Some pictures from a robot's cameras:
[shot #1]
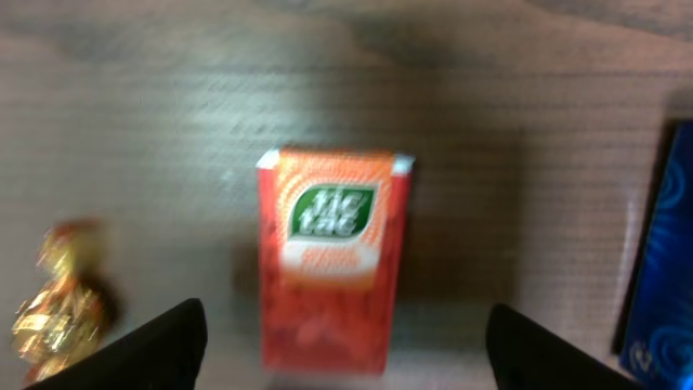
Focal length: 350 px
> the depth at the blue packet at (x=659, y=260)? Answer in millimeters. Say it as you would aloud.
Ninety-nine millimetres.
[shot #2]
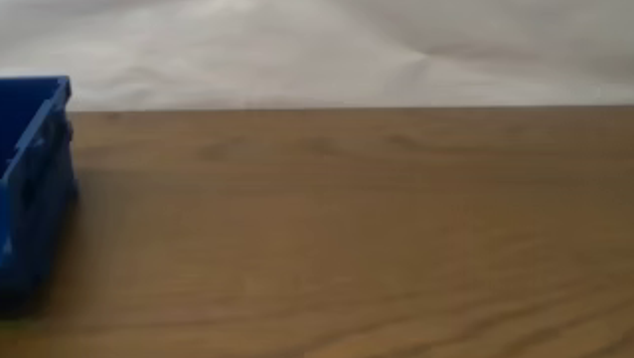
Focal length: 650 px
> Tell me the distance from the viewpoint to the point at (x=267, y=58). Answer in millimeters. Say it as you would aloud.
Five hundred ninety-five millimetres.
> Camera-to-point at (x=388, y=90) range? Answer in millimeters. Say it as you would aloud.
Six hundred twenty-seven millimetres.
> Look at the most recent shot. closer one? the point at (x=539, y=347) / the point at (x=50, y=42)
The point at (x=539, y=347).
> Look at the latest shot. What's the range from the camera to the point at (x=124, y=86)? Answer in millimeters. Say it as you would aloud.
Five hundred ninety millimetres.
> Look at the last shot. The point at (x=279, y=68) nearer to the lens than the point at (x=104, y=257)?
Nope.
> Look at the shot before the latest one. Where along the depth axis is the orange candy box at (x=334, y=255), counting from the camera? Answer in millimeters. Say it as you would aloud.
Ninety-three millimetres.
